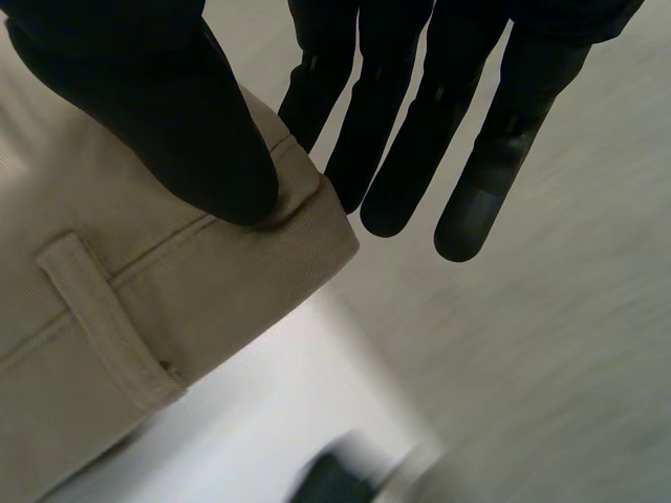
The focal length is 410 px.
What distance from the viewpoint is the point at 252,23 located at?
0.665m

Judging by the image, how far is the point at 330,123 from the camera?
646 millimetres

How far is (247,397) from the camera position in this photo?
363mm

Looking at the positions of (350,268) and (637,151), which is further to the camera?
(350,268)

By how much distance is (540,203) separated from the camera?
22.26 inches

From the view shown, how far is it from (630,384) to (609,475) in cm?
14.0

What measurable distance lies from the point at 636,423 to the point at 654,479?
0.264 feet

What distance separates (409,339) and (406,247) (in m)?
0.145

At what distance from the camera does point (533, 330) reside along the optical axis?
59.0cm

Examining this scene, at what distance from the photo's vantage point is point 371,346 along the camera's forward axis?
0.645 meters

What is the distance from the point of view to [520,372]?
603mm

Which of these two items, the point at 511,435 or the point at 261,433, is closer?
the point at 261,433

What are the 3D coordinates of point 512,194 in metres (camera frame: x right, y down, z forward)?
(0.252, -0.075, 0.575)

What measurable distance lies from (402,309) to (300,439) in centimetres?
31.1

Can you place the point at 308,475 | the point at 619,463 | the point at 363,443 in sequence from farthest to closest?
the point at 619,463
the point at 363,443
the point at 308,475

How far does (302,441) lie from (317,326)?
180mm

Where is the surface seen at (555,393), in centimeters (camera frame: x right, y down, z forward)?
(32.2, 21.0, 59.1)

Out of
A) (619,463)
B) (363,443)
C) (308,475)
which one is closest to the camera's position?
(308,475)

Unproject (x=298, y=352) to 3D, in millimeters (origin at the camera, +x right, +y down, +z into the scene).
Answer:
(-38, 119, 470)

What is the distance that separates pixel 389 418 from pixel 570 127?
454mm

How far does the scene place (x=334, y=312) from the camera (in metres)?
0.615

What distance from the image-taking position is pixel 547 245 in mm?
569
